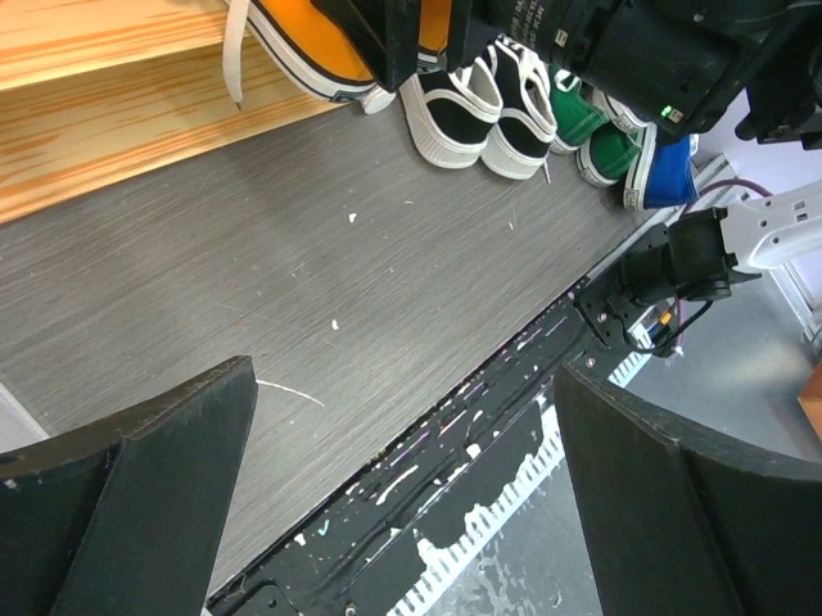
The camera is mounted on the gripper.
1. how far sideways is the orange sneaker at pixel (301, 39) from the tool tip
6.1 cm to the left
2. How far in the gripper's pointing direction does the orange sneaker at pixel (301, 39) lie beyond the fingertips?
21.3 cm
